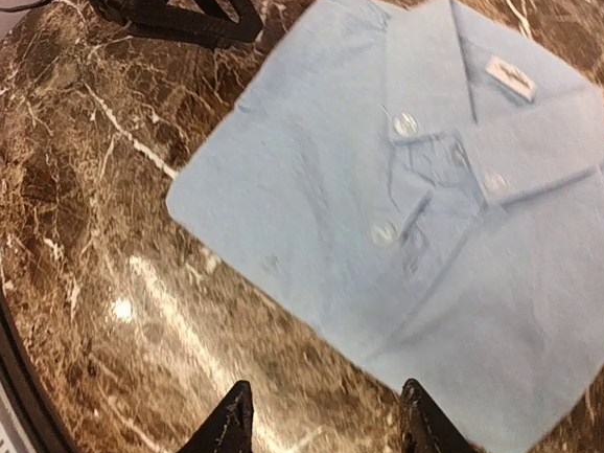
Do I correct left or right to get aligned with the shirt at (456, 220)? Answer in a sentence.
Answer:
Horizontally, the shirt is offset from the gripper to the right.
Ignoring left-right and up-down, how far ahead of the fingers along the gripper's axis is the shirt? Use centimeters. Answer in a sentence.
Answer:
The forward offset of the shirt from the gripper's fingertips along the gripper's axis is 10.3 centimetres.
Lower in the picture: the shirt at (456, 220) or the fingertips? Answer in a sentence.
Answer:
In the picture, the fingertips appear lower than the shirt at (456, 220).
